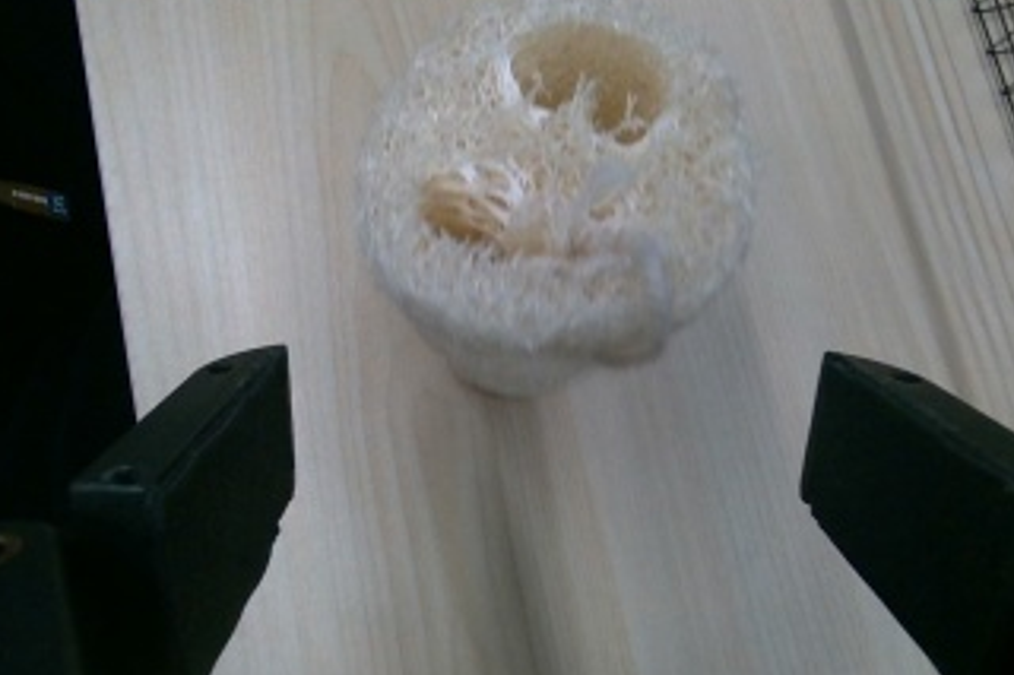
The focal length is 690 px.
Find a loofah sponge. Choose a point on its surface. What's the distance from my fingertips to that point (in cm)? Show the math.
Where the fingertips would meet: pixel (535, 372), depth ≈ 11.2 cm
Loofah sponge: pixel (552, 179), depth ≈ 10.0 cm
Forward = object depth - fingertip depth = 10.0 - 11.2 = -1.2 cm
Right of the fingertips ≈ 0.2 cm
Down from the fingertips ≈ -2.9 cm
Distance = √(forward² + right² + down²) = √((-1.2)² + 0.2² + (-2.9)²) = 3.1 cm
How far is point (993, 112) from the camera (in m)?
0.190
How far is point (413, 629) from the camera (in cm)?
16.5
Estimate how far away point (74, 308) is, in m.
0.297
